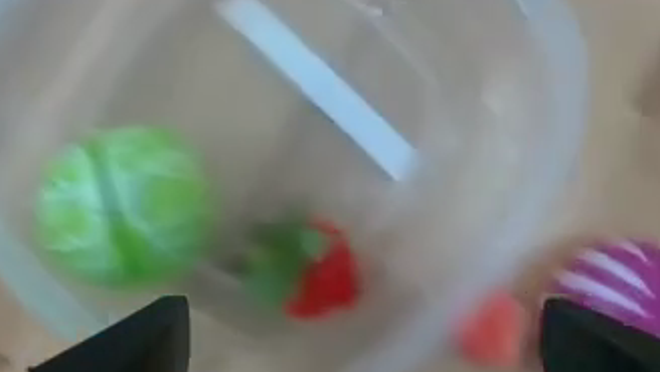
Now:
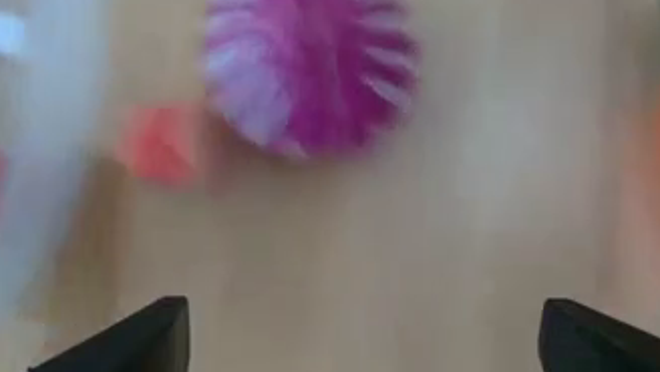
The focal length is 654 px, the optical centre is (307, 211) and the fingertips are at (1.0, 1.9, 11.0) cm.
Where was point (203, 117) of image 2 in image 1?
[535, 323]
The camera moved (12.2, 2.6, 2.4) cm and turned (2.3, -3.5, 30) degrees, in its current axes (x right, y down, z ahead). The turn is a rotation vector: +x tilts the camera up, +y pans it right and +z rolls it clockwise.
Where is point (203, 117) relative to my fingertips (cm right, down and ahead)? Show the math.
Same point in image 1: (535, 323)
Lens distortion: small
Corrected for the turn = (535, 323) rotated by (-2.3, 3.5, -30) degrees = (613, 209)
Parallax in x = 613 - 203 = 410 px
Pixels from centre = 613 - 307 = 306 px
Depth = (focal length * move right - pixels from centre * move ahead) / parallax = (654 * 12.2 - 306 * 2.4) / 410 = (7978.8 - 734.4) / 410 = 7244.4 / 410 = 17.7 cm
Right of the camera = (x - centre x) * depth / focal length = (203 - 307) * 17.7 / 654 = -2.8 cm
Down from the camera = (y - centre y) * depth / focal length = (117 - 211) * 17.7 / 654 = -2.5 cm
From the fingertips = (right, down, depth) - fingertips = (-2.8, -2.5, 17.7) - (1.0, 1.9, 11.0) = (-3.8, -4.4, 6.7) cm
Between the fingers? no
